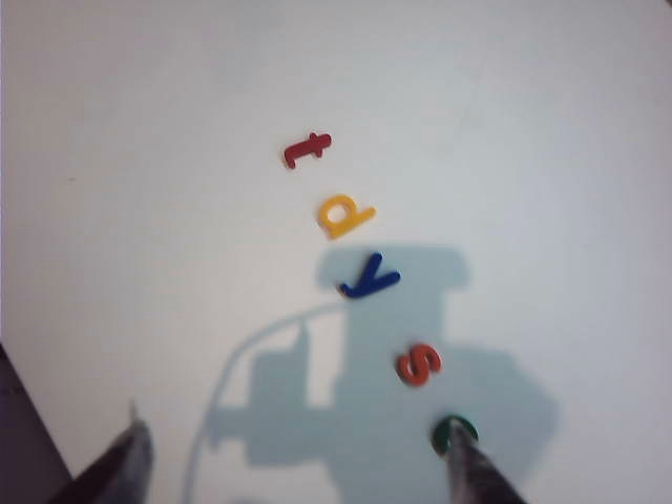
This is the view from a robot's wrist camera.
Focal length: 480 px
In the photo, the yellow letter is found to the right of the gripper.
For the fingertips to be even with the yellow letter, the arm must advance 19.6 centimetres.
